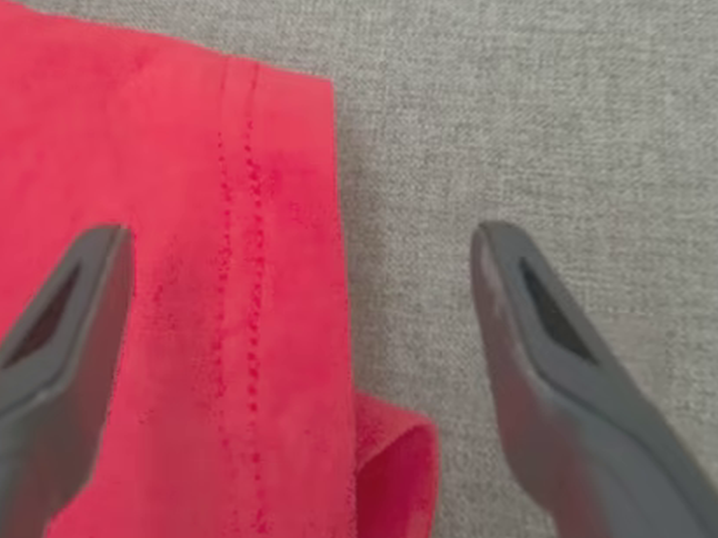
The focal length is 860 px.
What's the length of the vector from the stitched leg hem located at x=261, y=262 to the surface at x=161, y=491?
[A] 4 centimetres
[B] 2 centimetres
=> A
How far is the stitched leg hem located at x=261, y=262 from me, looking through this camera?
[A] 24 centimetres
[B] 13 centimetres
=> B
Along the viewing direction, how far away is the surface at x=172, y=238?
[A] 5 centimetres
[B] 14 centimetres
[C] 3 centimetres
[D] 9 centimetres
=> B
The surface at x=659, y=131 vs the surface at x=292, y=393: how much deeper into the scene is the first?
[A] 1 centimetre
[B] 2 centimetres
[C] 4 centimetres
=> B
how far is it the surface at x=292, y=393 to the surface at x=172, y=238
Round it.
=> 3 centimetres
